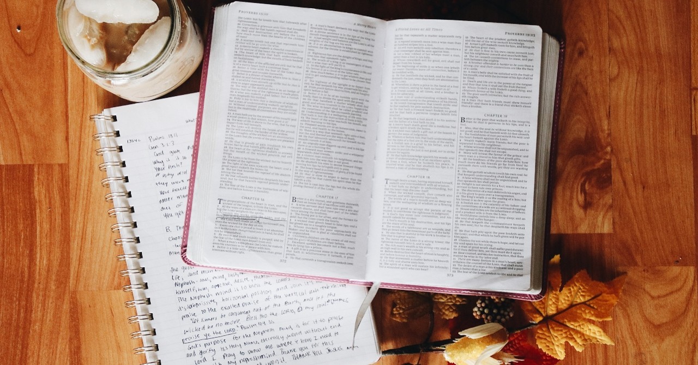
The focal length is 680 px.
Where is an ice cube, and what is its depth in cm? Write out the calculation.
Position in the image: (147, 45)
Edges: (122, 71), (169, 19)
Span in the image = √((169 - 122)² + (71 - 19)²) = 70 px
True span ≈ 4.9 cm
Depth = focal length · true span / span in the image = 680 · 4.9 / 70 = 47.6 cm
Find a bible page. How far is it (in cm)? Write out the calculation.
Position in the image: (456, 155)
Edges: (447, 285), (466, 22)
Span in the image = √((466 - 447)² + (285 - 22)²) = 264 px
True span ≈ 20.0 cm
Depth = focal length · true span / span in the image = 680 · 20.0 / 264 = 51.5 cm
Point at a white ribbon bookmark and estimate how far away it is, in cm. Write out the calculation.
Position in the image: (364, 309)
Edges: (351, 347), (376, 282)
Span in the image = √((376 - 351)² + (347 - 282)²) = 70 px
True span ≈ 5.4 cm
Depth = focal length · true span / span in the image = 680 · 5.4 / 70 = 52.5 cm
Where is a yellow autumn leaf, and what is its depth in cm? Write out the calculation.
Position in the image: (572, 310)
Edges: (536, 340), (624, 275)
Span in the image = √((624 - 536)² + (340 - 275)²) = 109 px
True span ≈ 8.4 cm
Depth = focal length · true span / span in the image = 680 · 8.4 / 109 = 52.4 cm
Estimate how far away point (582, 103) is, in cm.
54.5
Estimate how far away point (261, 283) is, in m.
0.538
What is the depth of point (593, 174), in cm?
54.6
